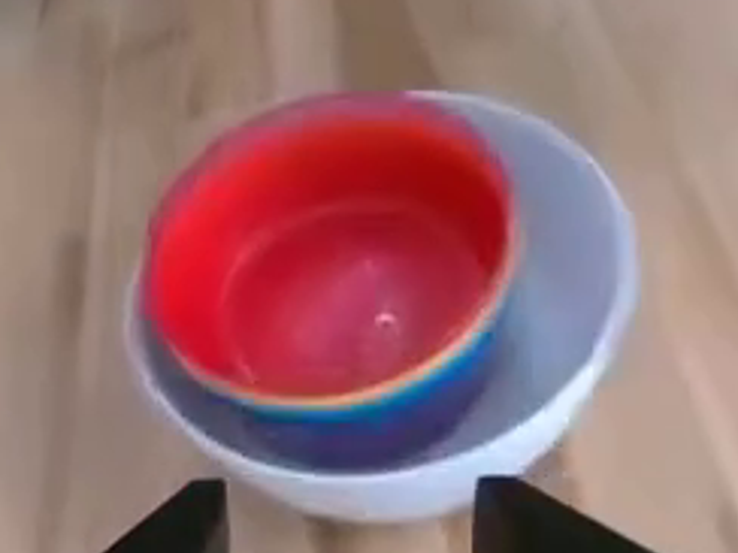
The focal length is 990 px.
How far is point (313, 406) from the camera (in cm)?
27.6
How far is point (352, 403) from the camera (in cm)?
27.5
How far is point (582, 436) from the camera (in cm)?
32.9
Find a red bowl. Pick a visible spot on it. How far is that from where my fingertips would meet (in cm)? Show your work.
Where the fingertips would meet: pixel (360, 518), depth ~ 10.9 cm
Red bowl: pixel (331, 243), depth ~ 35.4 cm
Ahead = object depth - fingertip depth = 35.4 - 10.9 = 24.5 cm
Right of the fingertips ~ 1.3 cm
Down from the fingertips ~ -5.7 cm
Straight-line distance = sqrt(ahead**2 + right**2 + down**2) = sqrt(24.5**2 + 1.3**2 + (-5.7)**2) = 25.2 cm
